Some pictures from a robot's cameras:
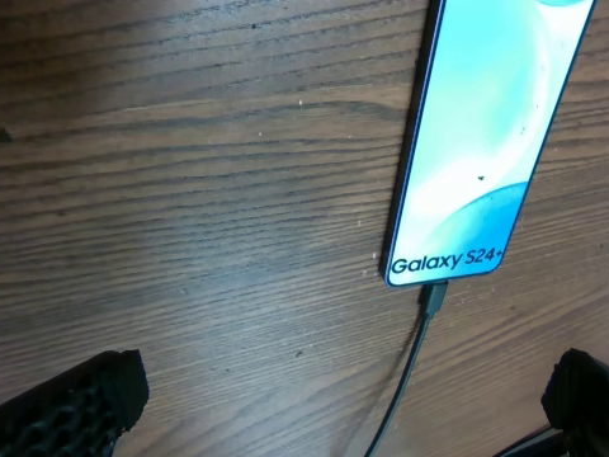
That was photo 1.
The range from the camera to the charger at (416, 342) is 10 inches.
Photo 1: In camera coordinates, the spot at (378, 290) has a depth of 9 inches.
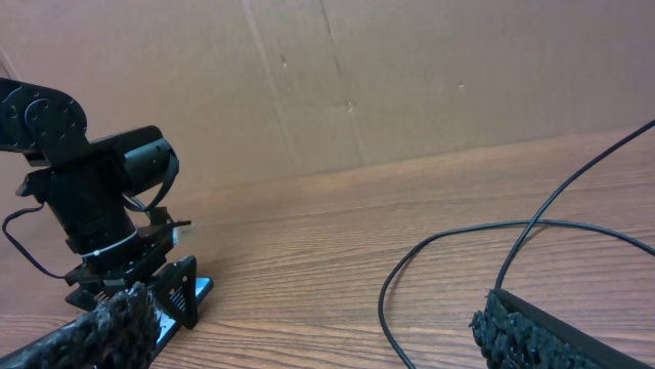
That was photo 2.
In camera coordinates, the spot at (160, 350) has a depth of 14 inches.
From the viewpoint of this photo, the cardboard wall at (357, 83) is 23 inches away.
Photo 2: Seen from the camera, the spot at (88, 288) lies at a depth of 14 inches.
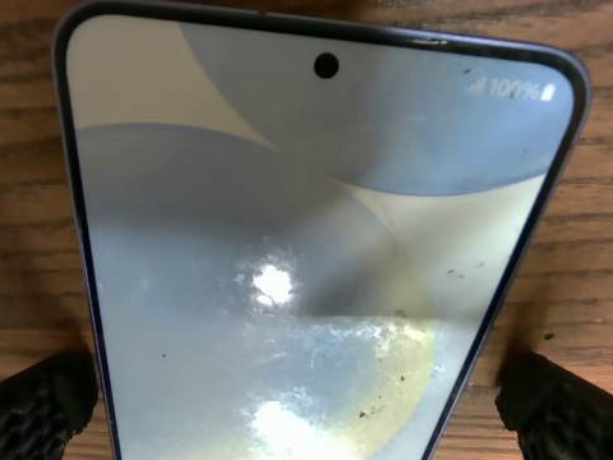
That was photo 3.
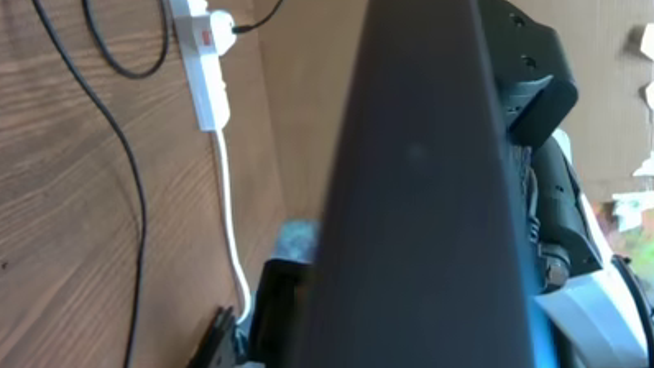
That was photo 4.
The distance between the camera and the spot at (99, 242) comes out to 19 inches.
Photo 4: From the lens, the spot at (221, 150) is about 30 inches away.
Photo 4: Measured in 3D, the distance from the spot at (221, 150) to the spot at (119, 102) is 9 inches.
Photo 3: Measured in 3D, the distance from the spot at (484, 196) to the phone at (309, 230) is 1 inch.
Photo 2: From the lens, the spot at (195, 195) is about 31 inches away.
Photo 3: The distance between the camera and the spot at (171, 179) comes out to 3 inches.
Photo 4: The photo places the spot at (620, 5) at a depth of 35 inches.
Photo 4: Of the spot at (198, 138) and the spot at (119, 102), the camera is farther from the spot at (198, 138).
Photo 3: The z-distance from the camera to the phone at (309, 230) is 3 inches.
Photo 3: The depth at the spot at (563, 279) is 3 inches.
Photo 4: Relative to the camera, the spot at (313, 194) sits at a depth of 44 inches.
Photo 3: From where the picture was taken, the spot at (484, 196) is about 3 inches away.
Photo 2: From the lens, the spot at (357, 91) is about 23 inches away.
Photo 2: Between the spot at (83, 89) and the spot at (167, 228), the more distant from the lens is the spot at (83, 89).
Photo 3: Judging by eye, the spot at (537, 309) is 4 inches from the camera.
